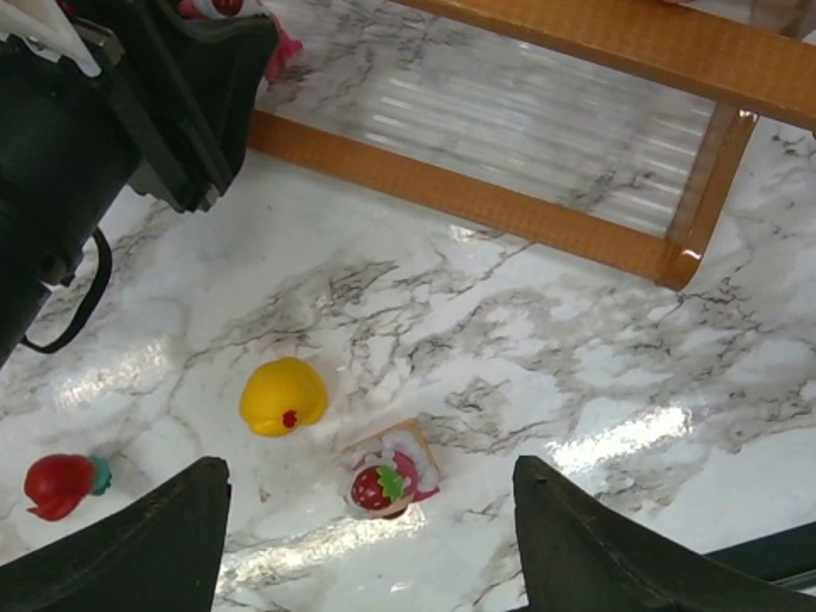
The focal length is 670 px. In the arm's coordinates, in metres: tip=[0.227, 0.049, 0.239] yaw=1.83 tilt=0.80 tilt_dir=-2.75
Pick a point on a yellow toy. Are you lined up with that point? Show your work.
Yellow toy: at (283, 398)
Where the gripper would land, going straight down: (438, 387)
Error right in the picture ≈ -0.074 m
Error up in the picture ≈ -0.001 m
Picture right, in the arm's axes = (cos(yaw), sin(yaw)) = (cos(1.83), sin(1.83)) = (-0.256, 0.967)
Picture up, in the arm's axes = (-sin(yaw), cos(yaw)) = (-0.967, -0.256)
Move = error right × picture right + error up × picture up = -0.074 × (-0.256, 0.967) + (-0.001) × (-0.967, -0.256) = (0.020, -0.071) m
Target = tip + move = (0.227, 0.049) + (0.020, -0.071) = (0.247, -0.022) m
Distance to move = √(0.020² + (-0.071)²) = 0.074 m
Lined up (within 0.02 m)? 0.074 ≥ 0.02, so no
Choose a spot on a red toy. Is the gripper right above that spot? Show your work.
Red toy: at (60, 481)
Where the gripper would land, going straight down: (438, 387)
Error right in the picture ≈ -0.202 m
Error up in the picture ≈ -0.047 m
Picture right, in the arm's axes = (cos(yaw), sin(yaw)) = (cos(1.83), sin(1.83)) = (-0.256, 0.967)
Picture up, in the arm's axes = (-sin(yaw), cos(yaw)) = (-0.967, -0.256)
Move = error right × picture right + error up × picture up = -0.202 × (-0.256, 0.967) + (-0.047) × (-0.967, -0.256) = (0.097, -0.183) m
Target = tip + move = (0.227, 0.049) + (0.097, -0.183) = (0.324, -0.134) m
Distance to move = √(0.097² + (-0.183)²) = 0.207 m
Lined up (within 0.02 m)? 0.207 ≥ 0.02, so no
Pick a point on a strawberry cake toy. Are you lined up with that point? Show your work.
Strawberry cake toy: at (393, 473)
Where the gripper would land, going straight down: (438, 387)
Error right in the picture ≈ -0.018 m
Error up in the picture ≈ -0.036 m
Picture right, in the arm's axes = (cos(yaw), sin(yaw)) = (cos(1.83), sin(1.83)) = (-0.256, 0.967)
Picture up, in the arm's axes = (-sin(yaw), cos(yaw)) = (-0.967, -0.256)
Move = error right × picture right + error up × picture up = -0.018 × (-0.256, 0.967) + (-0.036) × (-0.967, -0.256) = (0.039, -0.008) m
Target = tip + move = (0.227, 0.049) + (0.039, -0.008) = (0.266, 0.041) m
Distance to move = √(0.039² + (-0.008)²) = 0.040 m
Lined up (within 0.02 m)? 0.040 ≥ 0.02, so no
